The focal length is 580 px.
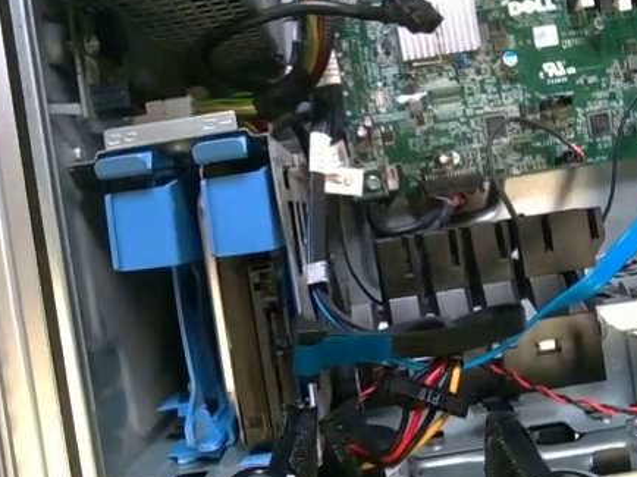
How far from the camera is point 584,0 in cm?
29.1

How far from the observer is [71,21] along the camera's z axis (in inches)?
8.06

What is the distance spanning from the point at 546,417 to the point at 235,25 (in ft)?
0.699

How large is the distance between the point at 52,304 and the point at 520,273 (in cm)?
18.3

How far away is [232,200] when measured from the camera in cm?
19.2

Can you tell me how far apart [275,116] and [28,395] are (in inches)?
9.49

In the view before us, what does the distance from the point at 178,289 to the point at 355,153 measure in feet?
0.477

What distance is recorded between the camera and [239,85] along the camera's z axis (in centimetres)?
30.1

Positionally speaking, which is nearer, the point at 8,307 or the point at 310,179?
the point at 310,179

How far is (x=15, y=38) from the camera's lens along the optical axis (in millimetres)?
180

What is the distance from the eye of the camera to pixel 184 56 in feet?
0.924

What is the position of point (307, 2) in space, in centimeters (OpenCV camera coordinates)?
(-0.4, -9.7, 23.2)

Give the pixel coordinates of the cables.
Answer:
[427,410]

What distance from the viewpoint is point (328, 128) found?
0.272 m

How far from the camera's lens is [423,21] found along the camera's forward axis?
0.248m

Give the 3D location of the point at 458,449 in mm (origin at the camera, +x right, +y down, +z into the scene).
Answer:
(57, 86, 236)

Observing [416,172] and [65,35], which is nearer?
[65,35]
